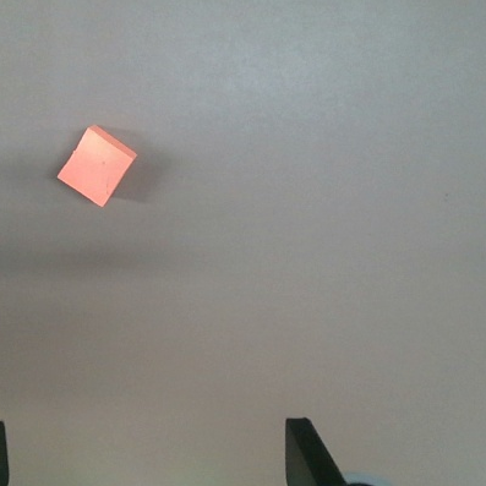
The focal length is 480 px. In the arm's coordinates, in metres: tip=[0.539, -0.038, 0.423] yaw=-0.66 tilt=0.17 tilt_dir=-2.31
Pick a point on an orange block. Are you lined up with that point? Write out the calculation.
Orange block: pixel (97, 165)
Spot straight below the gripper: (170, 204)
Offset right in the picture ~ -0.076 m
Offset up in the picture ~ 0.052 m
Picture right, in the arm's axes = (cos(yaw), sin(yaw)) = (cos(-0.66), sin(-0.66)) = (0.790, -0.613)
Picture up, in the arm's axes = (-sin(yaw), cos(yaw)) = (0.613, 0.790)
Move = offset right * picture right + offset up * picture up = -0.076 * (0.790, -0.613) + 0.052 * (0.613, 0.790) = (-0.028, 0.088) m
Target = tip + move = (0.539, -0.038) + (-0.028, 0.088) = (0.511, 0.050) m
Length of the move = sqrt((-0.028)**2 + 0.088**2) = 0.092 m
Lined up (within 0.02 m)? 0.092 >= 0.02, so no
